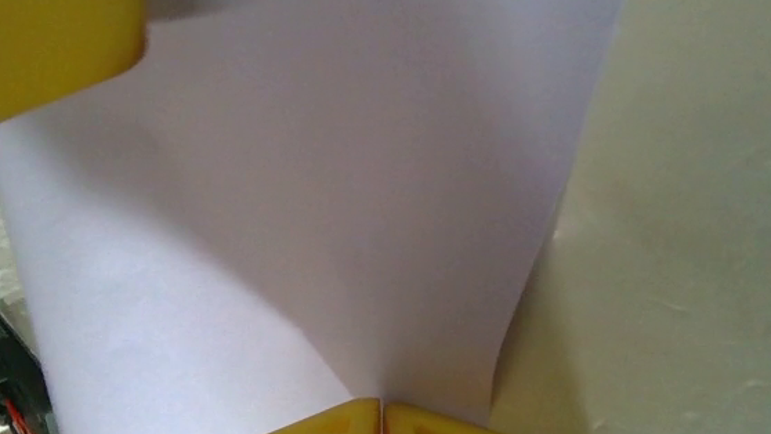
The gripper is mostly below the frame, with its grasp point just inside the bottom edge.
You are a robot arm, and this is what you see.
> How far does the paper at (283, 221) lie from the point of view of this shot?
Its depth is about 3.5 inches.
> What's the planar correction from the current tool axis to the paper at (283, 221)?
Move 0.7 inches to the left and 1.3 inches up.
